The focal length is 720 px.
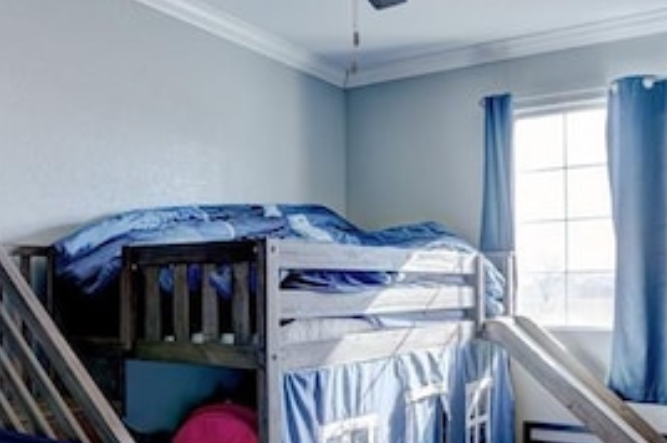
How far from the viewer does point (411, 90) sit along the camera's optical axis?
4544 millimetres

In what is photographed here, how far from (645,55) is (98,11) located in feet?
8.79

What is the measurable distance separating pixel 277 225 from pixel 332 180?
65.1 inches

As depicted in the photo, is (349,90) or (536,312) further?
(349,90)

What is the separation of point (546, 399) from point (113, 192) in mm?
2531

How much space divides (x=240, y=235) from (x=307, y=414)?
0.80 m

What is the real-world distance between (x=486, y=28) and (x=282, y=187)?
1.43 meters

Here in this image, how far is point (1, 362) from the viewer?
7.50ft

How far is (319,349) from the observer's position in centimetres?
246

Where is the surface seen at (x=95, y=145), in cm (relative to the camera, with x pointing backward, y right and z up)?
(-320, -101, 31)

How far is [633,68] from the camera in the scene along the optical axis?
3.80 m

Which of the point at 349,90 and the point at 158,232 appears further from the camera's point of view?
the point at 349,90

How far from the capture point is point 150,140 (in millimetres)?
3457

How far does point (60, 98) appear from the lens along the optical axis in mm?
3080

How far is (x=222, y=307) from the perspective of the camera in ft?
8.21

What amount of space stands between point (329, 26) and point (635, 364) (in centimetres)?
237

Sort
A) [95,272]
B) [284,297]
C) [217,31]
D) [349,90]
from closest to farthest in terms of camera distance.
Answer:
[284,297] → [95,272] → [217,31] → [349,90]

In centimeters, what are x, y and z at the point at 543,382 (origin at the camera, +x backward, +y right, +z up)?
(-323, 97, -75)

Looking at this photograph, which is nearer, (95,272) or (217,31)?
(95,272)

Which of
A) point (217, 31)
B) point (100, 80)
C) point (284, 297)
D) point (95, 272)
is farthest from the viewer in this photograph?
point (217, 31)

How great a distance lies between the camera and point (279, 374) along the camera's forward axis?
227 centimetres

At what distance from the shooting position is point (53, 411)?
2.19 m

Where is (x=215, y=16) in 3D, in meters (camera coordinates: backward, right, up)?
(-3.77, -0.58, 1.01)
